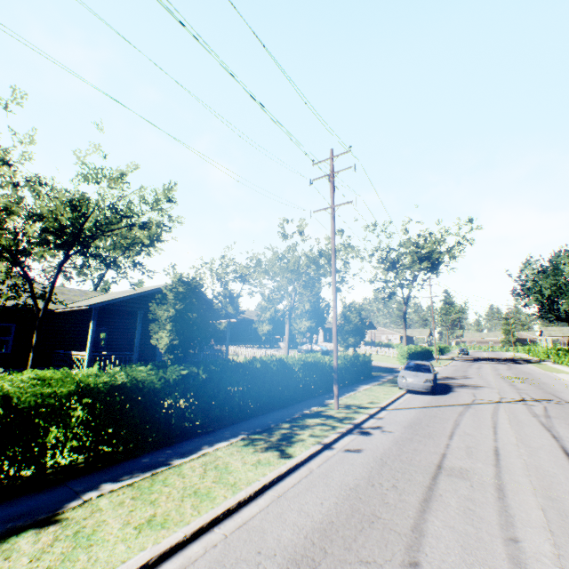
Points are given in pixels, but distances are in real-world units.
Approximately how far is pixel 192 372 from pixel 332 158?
37.1 ft

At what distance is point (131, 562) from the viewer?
11.8 ft

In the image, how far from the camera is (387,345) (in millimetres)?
74625

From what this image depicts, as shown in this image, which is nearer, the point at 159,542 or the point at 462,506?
the point at 159,542

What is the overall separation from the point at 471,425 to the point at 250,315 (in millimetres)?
38077

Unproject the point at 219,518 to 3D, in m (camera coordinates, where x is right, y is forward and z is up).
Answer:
(-1.06, 4.60, -3.79)

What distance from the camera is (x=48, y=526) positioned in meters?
4.24

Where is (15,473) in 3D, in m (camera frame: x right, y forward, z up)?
(-5.04, 5.34, -3.54)

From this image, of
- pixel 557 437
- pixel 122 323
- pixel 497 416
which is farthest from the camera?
pixel 122 323

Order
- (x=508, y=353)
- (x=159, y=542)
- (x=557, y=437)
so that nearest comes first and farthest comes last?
(x=159, y=542) < (x=557, y=437) < (x=508, y=353)

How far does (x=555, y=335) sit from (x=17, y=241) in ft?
303

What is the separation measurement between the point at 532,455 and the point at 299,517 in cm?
683

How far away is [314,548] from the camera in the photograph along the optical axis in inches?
158

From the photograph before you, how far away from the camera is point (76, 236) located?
966cm

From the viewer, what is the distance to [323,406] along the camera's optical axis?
12.1 meters

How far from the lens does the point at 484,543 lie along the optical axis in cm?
414

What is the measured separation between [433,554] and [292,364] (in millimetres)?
9630

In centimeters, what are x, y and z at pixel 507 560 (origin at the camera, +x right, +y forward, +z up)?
(300, 383, -371)

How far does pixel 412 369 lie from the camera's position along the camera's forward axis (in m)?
17.1

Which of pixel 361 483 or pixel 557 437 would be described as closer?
pixel 361 483

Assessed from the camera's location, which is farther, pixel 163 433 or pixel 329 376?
pixel 329 376

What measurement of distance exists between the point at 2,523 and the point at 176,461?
2.90m

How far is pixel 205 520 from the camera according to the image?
4.43 m
